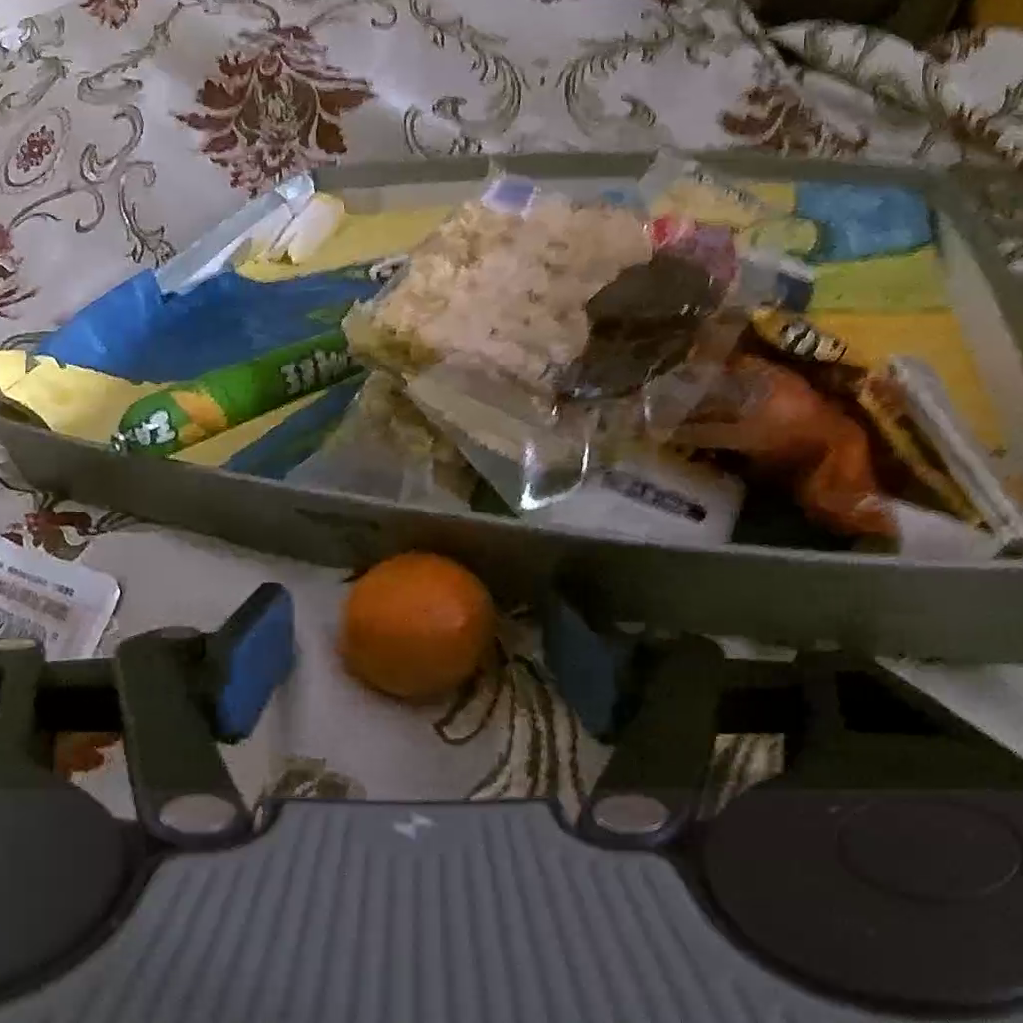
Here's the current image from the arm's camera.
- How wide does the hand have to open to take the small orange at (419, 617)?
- 3.4 centimeters.
